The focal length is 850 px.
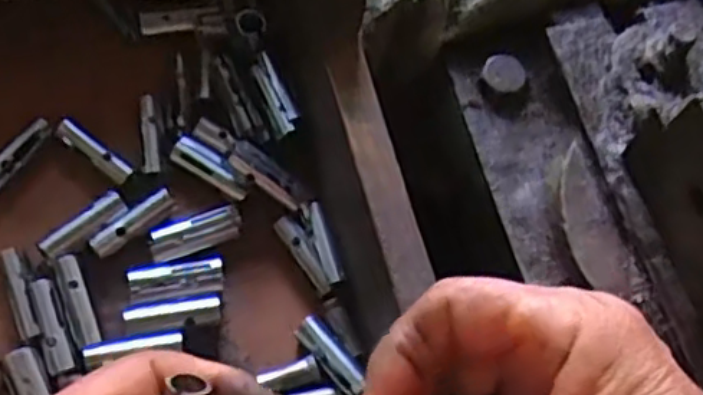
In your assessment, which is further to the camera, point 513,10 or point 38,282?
point 513,10

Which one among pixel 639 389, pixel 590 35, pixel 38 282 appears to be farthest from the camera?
pixel 590 35

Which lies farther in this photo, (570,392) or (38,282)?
(38,282)

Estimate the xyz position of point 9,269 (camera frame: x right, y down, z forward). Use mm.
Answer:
(-131, 28, 319)

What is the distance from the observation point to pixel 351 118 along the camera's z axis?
326mm

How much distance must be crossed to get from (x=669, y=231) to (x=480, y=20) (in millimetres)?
119

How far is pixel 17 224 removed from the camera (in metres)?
0.338

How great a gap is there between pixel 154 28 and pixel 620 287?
0.226 meters

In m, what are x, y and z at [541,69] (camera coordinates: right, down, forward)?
(0.081, -0.055, 0.366)

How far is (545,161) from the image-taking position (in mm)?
356

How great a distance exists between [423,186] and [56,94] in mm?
166

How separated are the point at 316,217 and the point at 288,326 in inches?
1.85

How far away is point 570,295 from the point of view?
0.233 m

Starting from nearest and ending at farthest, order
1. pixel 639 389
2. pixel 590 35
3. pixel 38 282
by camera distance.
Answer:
pixel 639 389 → pixel 38 282 → pixel 590 35

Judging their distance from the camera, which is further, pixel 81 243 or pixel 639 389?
pixel 81 243

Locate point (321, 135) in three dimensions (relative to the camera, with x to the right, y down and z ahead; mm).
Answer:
(-13, -26, 360)

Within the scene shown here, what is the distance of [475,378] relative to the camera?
0.840 feet

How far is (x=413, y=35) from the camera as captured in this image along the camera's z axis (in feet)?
1.219

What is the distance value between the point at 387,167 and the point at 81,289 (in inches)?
4.97

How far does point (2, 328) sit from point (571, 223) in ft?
0.733

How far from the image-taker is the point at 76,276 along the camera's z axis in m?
0.322

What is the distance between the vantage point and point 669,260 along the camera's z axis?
316mm

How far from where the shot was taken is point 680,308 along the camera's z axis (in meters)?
0.313
